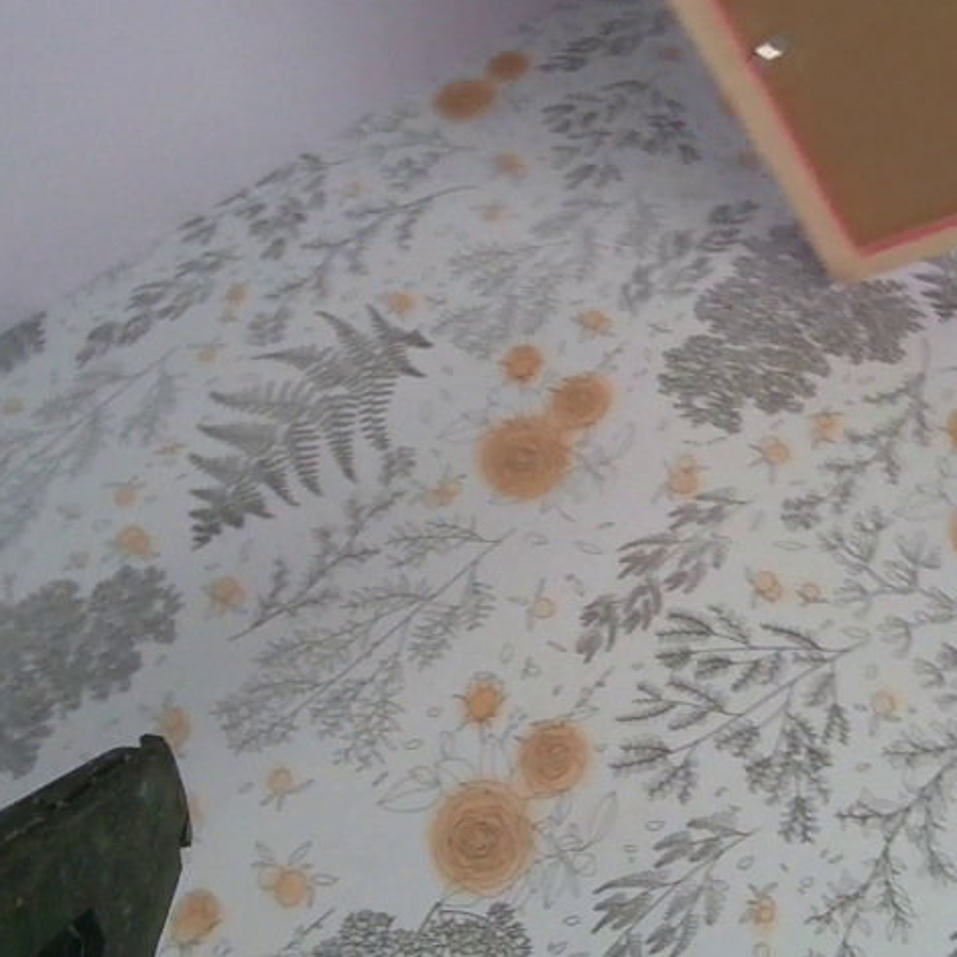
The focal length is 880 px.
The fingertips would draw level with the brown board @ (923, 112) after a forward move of 13.1 inches.
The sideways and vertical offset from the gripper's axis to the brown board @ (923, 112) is 5.7 inches right and 2.1 inches up.
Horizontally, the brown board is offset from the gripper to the right.
